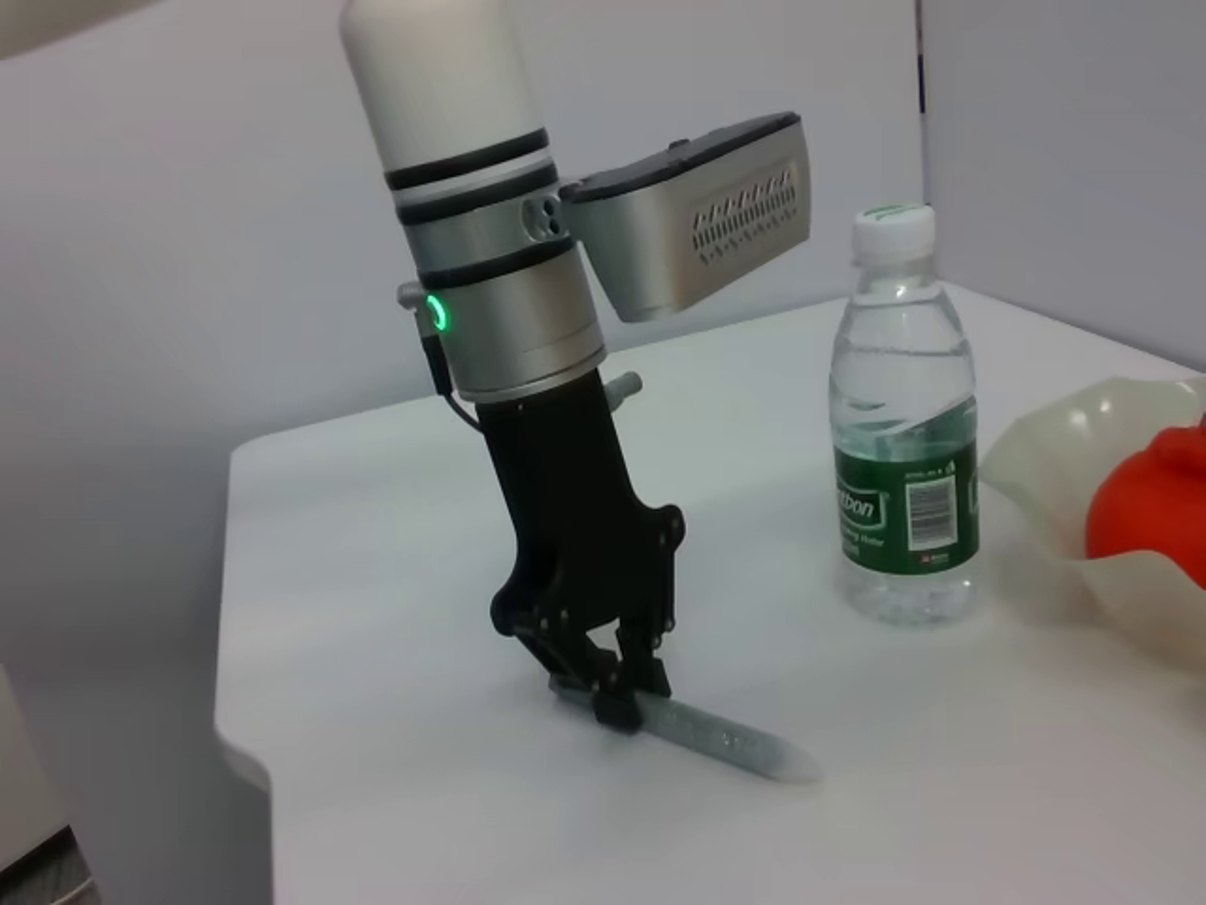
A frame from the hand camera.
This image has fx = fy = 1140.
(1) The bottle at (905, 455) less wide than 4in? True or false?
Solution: True.
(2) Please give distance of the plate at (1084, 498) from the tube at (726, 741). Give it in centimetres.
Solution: 22.0cm.
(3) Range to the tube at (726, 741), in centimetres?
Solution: 43.4cm.
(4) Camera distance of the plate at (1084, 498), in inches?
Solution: 21.0in.
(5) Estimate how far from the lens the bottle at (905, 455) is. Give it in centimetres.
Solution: 46.5cm.
